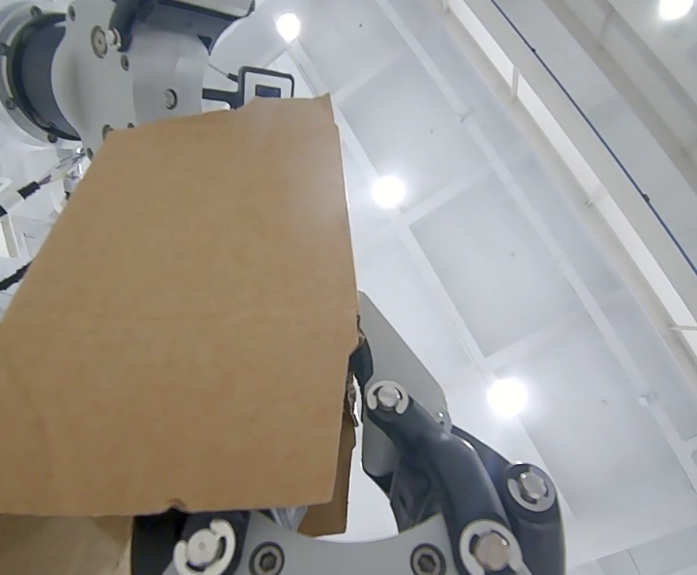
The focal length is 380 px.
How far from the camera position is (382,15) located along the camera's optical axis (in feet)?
17.410

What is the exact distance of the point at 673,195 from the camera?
392.4 cm

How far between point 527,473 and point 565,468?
559.2cm

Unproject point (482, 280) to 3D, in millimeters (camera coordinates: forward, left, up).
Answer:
(5124, -1812, 90)

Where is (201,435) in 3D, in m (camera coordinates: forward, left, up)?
(0.070, 0.028, -0.028)

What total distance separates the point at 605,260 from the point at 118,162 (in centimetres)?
549.7

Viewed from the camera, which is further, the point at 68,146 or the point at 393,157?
the point at 393,157

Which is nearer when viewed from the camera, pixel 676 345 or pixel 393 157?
pixel 676 345

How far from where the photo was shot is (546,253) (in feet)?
16.032

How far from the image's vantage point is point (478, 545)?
2.36 inches

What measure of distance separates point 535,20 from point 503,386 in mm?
4492

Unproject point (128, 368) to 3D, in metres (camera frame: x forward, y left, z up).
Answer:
(0.077, 0.045, -0.017)

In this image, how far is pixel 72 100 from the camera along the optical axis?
6.44 inches

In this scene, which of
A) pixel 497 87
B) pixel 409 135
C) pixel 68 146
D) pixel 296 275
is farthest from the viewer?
pixel 409 135

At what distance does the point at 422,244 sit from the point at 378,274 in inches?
29.55

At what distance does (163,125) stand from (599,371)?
5542 mm

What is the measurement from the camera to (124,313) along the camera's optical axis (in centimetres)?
8.4

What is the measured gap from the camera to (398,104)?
5.396 metres

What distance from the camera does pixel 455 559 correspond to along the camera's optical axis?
0.197 ft

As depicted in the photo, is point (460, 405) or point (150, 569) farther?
point (460, 405)

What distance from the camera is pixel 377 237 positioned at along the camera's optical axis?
548.4 centimetres

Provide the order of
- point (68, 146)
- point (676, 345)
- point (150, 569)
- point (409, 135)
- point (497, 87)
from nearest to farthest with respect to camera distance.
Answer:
point (150, 569)
point (68, 146)
point (676, 345)
point (497, 87)
point (409, 135)

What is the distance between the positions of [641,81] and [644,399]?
358.3 centimetres
